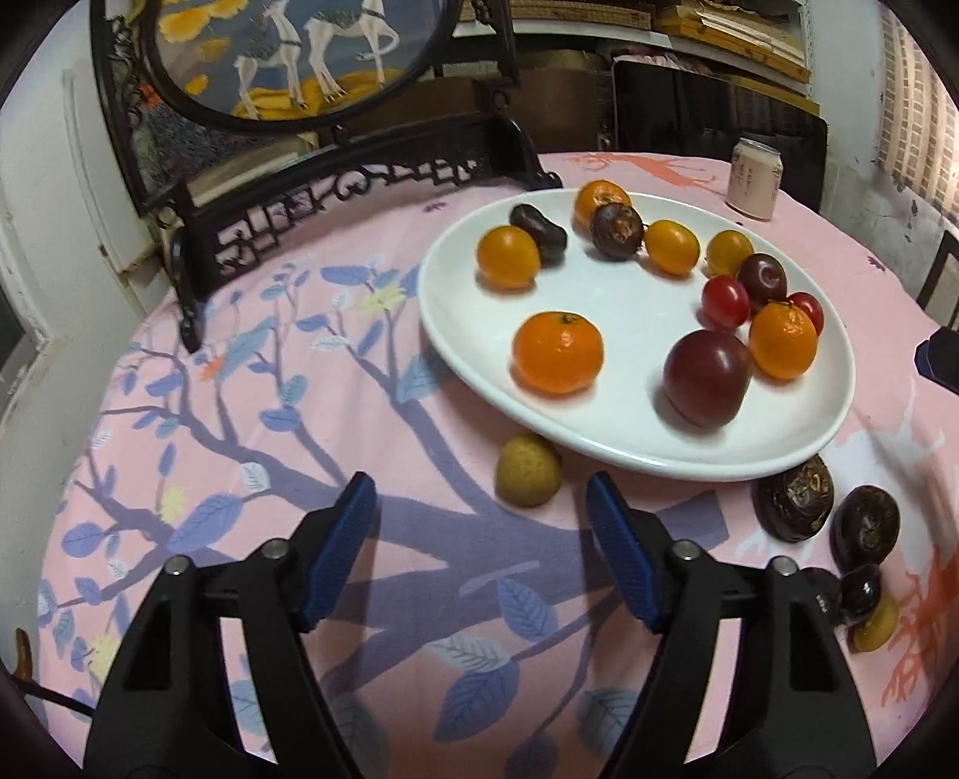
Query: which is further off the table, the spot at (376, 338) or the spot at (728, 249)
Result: The spot at (728, 249)
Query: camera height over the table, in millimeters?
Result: ~132 millimeters
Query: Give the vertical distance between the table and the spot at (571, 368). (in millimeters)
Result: ~27 millimeters
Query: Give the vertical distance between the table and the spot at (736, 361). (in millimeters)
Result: ~41 millimeters
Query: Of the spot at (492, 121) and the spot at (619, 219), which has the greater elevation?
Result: The spot at (492, 121)
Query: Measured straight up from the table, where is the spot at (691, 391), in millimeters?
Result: ~31 millimeters
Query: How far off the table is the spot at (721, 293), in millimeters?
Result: ~28 millimeters
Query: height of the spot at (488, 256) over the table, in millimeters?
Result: ~32 millimeters
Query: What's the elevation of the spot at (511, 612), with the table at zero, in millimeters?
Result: ~0 millimeters
